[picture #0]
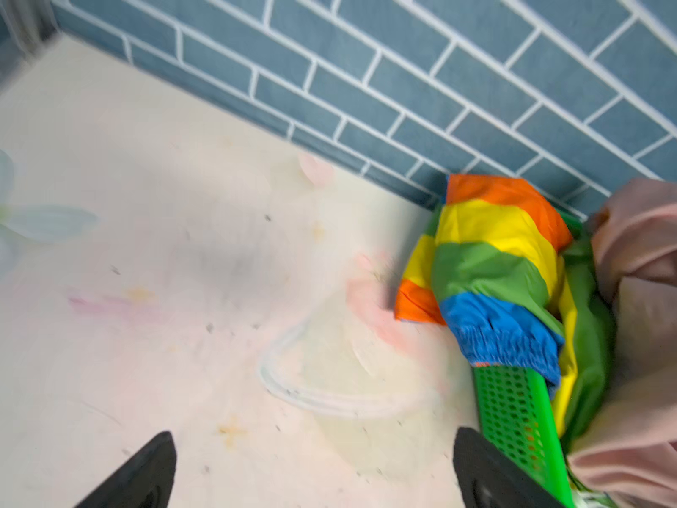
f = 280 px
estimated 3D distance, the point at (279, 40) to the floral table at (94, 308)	32.0 cm
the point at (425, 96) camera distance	35.2 cm
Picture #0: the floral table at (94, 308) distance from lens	21.8 cm
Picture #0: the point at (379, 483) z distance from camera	26.1 cm
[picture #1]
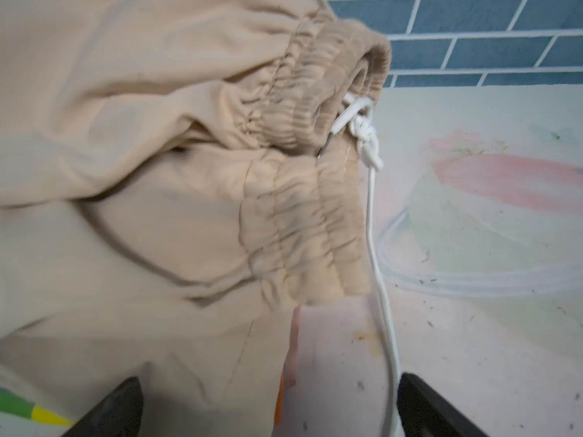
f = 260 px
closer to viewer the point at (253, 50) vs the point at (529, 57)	the point at (253, 50)
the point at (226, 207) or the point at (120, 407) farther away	the point at (226, 207)
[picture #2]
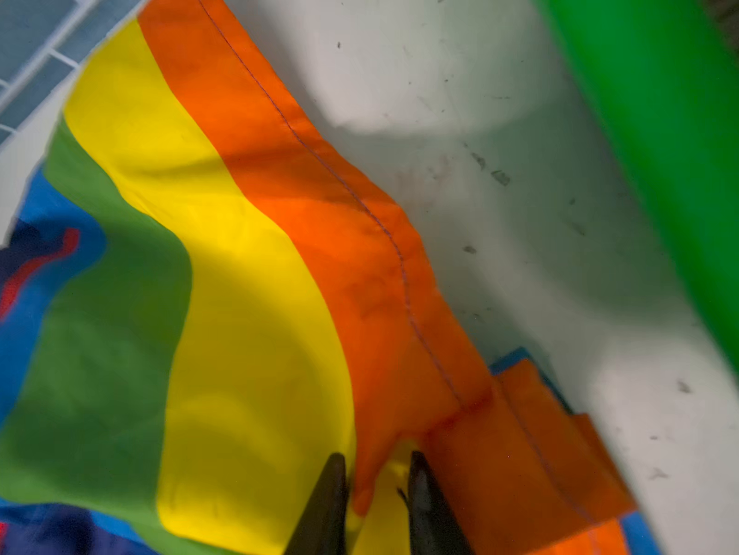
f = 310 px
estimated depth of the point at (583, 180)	12.7 cm
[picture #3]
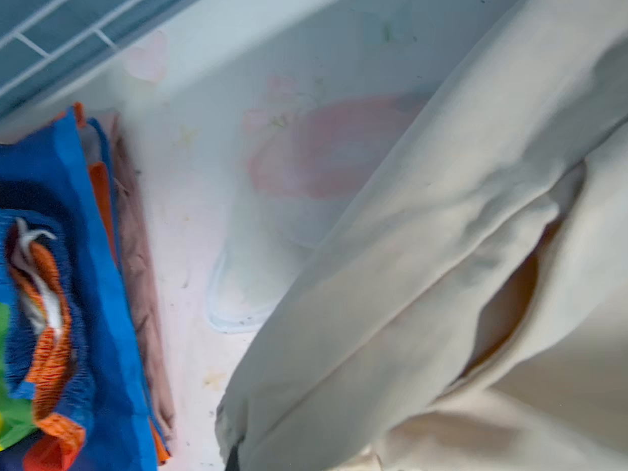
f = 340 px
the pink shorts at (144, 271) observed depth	30.7 cm
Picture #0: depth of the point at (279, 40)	33.2 cm
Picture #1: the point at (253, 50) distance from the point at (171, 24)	4.4 cm
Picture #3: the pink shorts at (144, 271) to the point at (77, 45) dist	25.4 cm
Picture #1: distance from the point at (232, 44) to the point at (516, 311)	22.7 cm
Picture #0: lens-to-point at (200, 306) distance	25.6 cm
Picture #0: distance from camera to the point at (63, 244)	22.9 cm
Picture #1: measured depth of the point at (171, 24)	12.8 cm
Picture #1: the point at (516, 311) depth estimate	18.0 cm
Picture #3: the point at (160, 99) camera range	32.6 cm
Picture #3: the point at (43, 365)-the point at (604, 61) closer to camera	the point at (604, 61)
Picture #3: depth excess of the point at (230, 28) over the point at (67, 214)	7.0 cm
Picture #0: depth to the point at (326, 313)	31.3 cm
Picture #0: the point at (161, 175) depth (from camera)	29.9 cm
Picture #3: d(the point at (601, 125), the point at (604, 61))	2.9 cm
